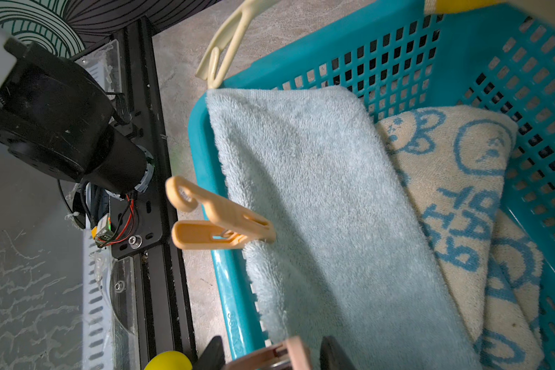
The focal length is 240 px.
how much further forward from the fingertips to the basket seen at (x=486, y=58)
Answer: 16.6 cm
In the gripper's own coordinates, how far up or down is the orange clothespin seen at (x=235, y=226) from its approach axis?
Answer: up: 3.7 cm
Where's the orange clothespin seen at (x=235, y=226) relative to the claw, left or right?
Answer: left
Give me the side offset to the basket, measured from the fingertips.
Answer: right: 17.8 cm
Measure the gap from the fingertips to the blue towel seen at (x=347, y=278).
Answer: 8.0 cm
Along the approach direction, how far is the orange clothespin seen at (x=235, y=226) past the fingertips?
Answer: 2.7 cm
